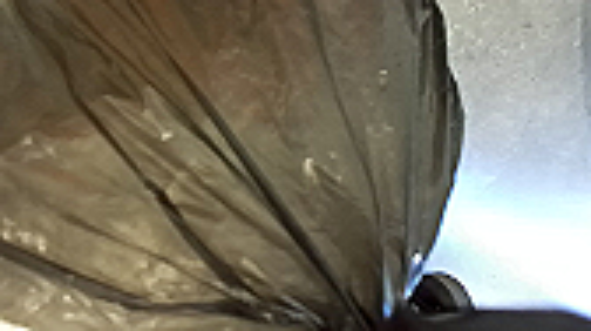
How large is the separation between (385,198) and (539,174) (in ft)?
3.426

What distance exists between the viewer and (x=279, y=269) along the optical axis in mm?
128

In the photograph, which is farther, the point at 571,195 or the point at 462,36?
the point at 571,195

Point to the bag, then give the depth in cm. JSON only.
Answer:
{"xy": [219, 167], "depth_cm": 13.2}

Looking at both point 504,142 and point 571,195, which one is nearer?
point 504,142

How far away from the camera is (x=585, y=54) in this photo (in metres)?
0.893

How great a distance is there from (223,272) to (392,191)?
7.7 centimetres

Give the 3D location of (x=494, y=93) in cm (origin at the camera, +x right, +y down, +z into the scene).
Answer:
(47.7, -17.4, 76.5)

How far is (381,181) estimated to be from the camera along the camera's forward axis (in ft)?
0.439

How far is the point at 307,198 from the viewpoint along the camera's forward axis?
130 millimetres

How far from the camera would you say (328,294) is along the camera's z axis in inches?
4.94

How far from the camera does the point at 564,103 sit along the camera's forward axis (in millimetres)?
904

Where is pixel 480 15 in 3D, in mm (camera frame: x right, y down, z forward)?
(396, -322, 684)

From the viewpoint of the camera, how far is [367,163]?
134mm

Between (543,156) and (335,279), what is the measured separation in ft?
3.474

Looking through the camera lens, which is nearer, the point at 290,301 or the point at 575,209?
the point at 290,301

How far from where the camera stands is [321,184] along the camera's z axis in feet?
0.429

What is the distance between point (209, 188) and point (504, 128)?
2.933 ft
